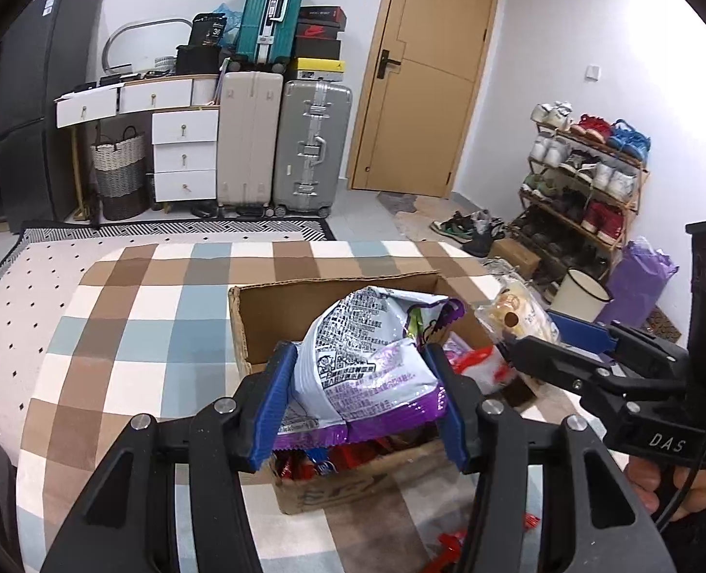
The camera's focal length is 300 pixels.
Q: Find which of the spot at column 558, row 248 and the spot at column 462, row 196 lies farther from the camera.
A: The spot at column 462, row 196
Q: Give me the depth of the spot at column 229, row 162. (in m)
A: 1.65m
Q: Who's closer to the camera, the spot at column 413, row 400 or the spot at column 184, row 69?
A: The spot at column 413, row 400
